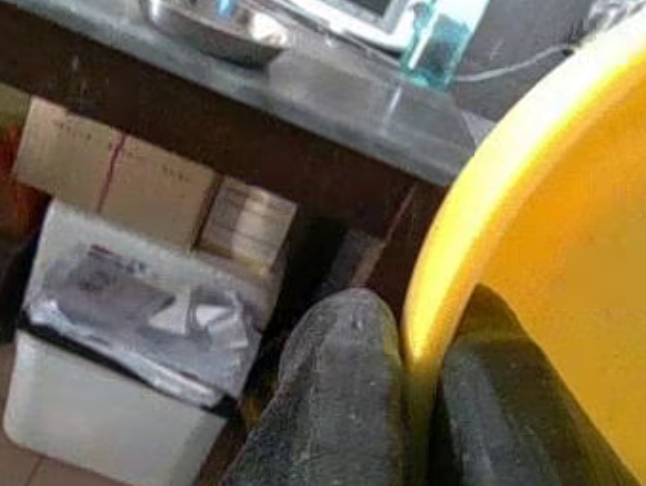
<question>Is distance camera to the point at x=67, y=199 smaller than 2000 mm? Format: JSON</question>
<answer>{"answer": true}</answer>
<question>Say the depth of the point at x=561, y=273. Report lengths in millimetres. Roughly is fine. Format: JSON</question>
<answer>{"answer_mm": 119}</answer>
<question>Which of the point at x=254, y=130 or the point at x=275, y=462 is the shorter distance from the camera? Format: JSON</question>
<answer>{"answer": "point at x=275, y=462"}</answer>
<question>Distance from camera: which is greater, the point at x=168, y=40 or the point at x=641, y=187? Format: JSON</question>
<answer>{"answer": "point at x=168, y=40"}</answer>
